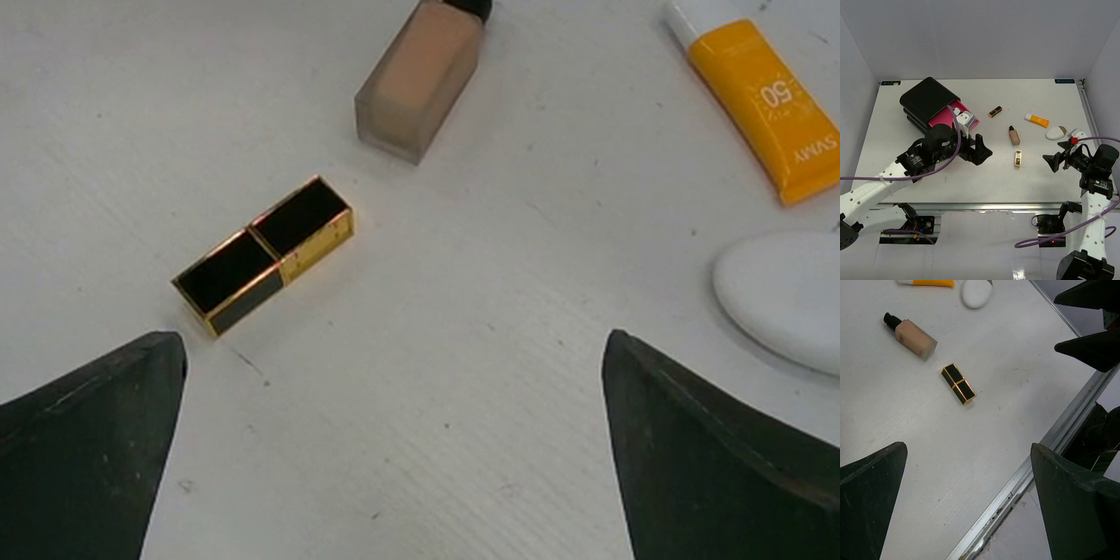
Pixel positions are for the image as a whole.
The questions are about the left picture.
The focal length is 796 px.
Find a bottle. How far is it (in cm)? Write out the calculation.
Pixel: (425, 73)
Endpoints: (393, 38), (467, 83)
Size in pixels = sqrt((467 - 393)**2 + (83 - 38)**2) = 87 px
Real size ~ 3.9 cm
Depth = focal length * real size / size in pixels = 796 * 3.9 / 87 = 35.7 cm
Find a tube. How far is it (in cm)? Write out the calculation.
Pixel: (766, 118)
Endpoints: (727, 111), (788, 71)
Size in pixels = sqrt((788 - 727)**2 + (111 - 71)**2) = 73 px
Real size ~ 3.3 cm
Depth = focal length * real size / size in pixels = 796 * 3.3 / 73 = 36.0 cm
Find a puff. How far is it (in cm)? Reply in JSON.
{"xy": [839, 308], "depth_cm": 31.1}
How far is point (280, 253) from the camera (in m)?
0.315
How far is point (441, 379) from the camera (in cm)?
31.7
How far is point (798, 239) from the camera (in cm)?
33.0
